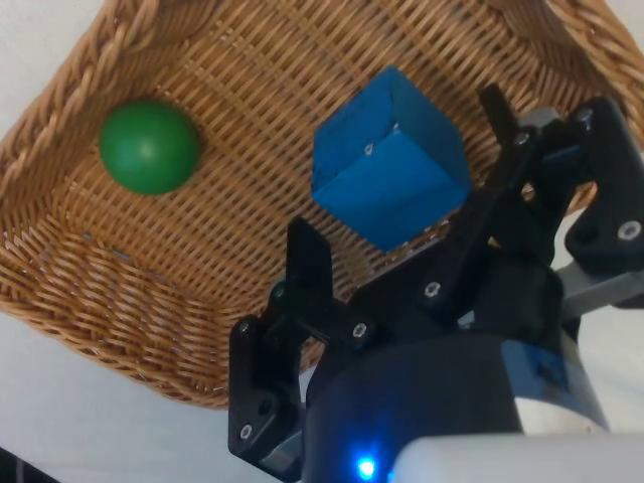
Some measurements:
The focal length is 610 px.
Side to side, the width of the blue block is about 68 mm.
